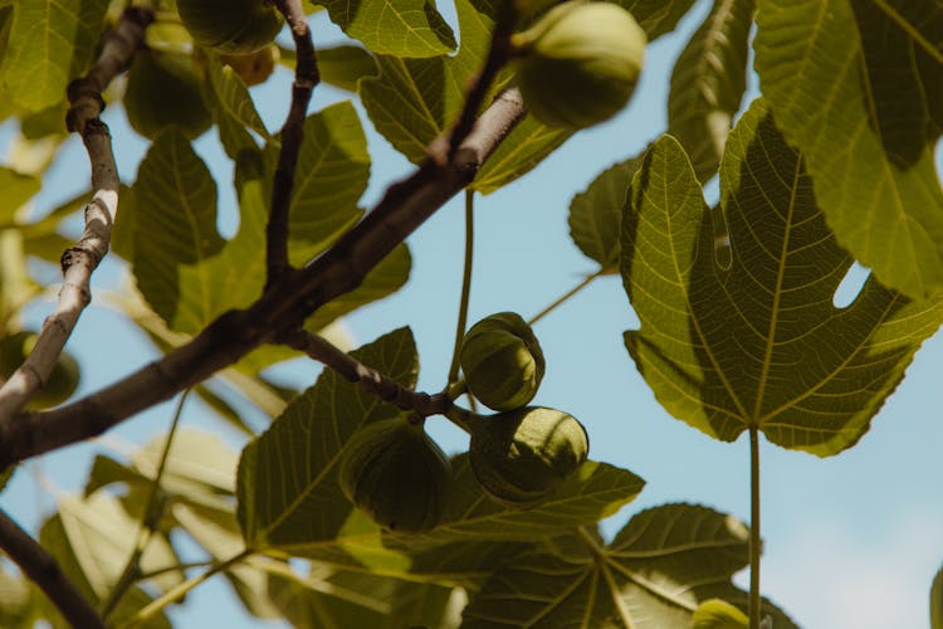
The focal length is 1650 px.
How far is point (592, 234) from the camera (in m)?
0.743
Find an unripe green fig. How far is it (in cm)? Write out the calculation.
Location: (526, 453)
Opposite edges: (472, 466), (589, 438)
Apparent size = √((589 - 472)² + (466 - 438)²) = 120 px
Real size ≈ 4.2 cm
Depth = focal length × real size / apparent size = 1650 × 4.2 / 120 = 57.8 cm
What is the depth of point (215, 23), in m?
0.604
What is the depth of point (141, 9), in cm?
73.8
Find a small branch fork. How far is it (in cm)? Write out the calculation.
Location: (367, 375)
Opposite edges: (286, 335), (444, 414)
Apparent size = √((444 - 286)² + (414 - 335)²) = 177 px
Real size ≈ 5.7 cm
Depth = focal length × real size / apparent size = 1650 × 5.7 / 177 = 53.1 cm
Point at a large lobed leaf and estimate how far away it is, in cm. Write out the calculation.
Location: (238, 263)
Opposite edges: (135, 273), (366, 147)
Apparent size = √((366 - 135)² + (273 - 147)²) = 263 px
Real size ≈ 11.6 cm
Depth = focal length × real size / apparent size = 1650 × 11.6 / 263 = 72.8 cm
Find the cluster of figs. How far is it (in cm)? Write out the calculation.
Location: (496, 440)
Opposite edges: (357, 506), (543, 370)
Apparent size = √((543 - 357)² + (506 - 370)²) = 230 px
Real size ≈ 8.1 cm
Depth = focal length × real size / apparent size = 1650 × 8.1 / 230 = 58.1 cm
